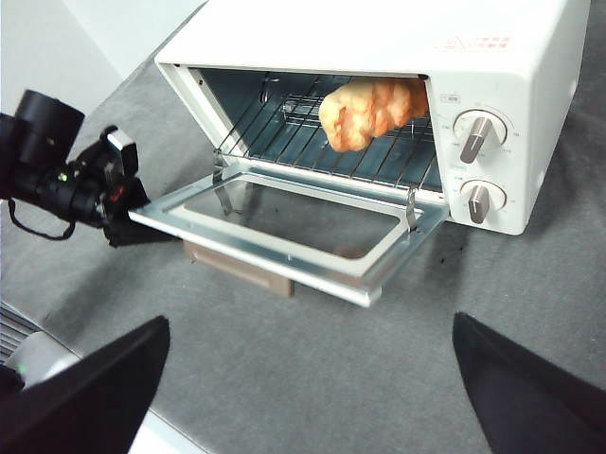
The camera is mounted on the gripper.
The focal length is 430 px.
* **the oven near (379, 28) z distance from camera:** 33.0 cm
* **Distance (the oven near (379, 28), the point at (489, 418)):** 30.2 cm
* **the point at (348, 416) observed depth:** 37.1 cm
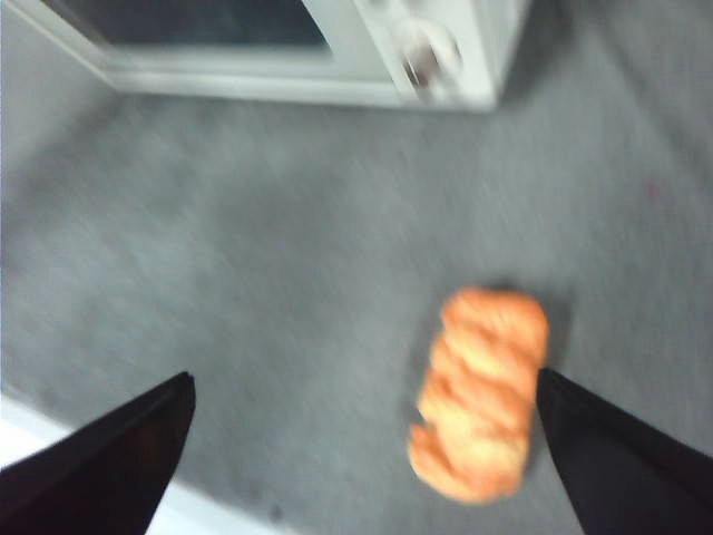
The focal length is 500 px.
* **the golden-orange bread near (481, 394) z distance from camera:** 25.5 cm
* **Distance (the point at (465, 281), the golden-orange bread near (481, 394)):** 7.7 cm
* **the point at (465, 281) observed depth:** 30.9 cm
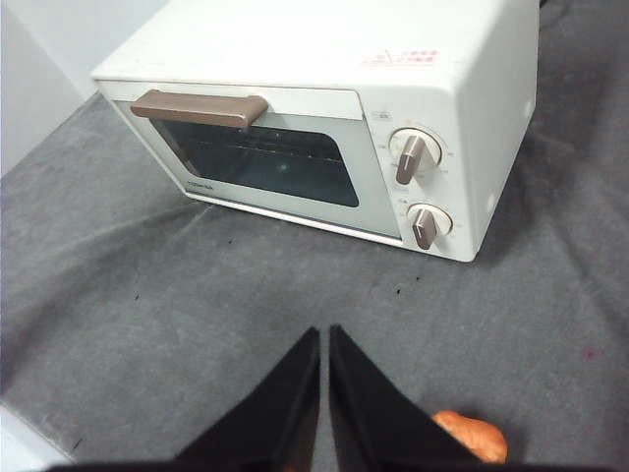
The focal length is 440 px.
* **the bread near (472, 436) z distance from camera:** 29.7 cm
* **Distance (the bread near (472, 436), the oven near (324, 118)):** 23.9 cm
* **the oven near (324, 118) observed depth:** 31.6 cm
